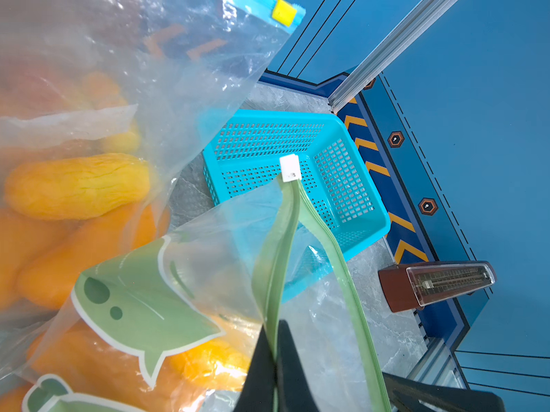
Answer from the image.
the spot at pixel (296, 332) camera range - 34 cm
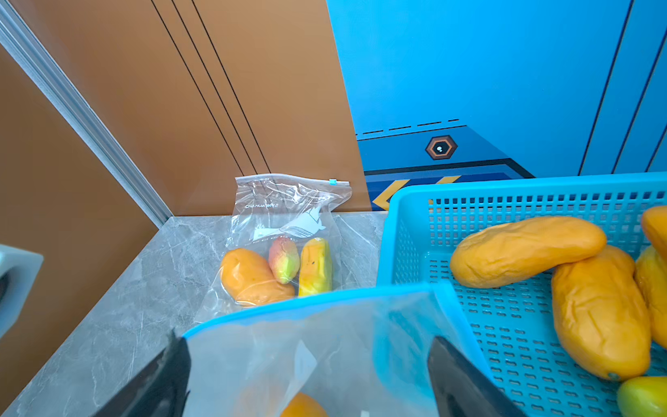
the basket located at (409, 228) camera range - 41 cm
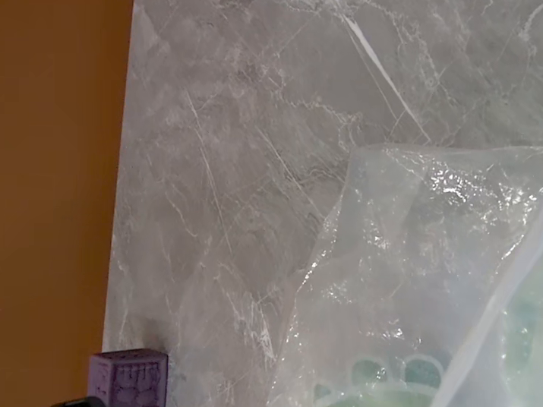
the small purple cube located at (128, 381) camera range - 56 cm
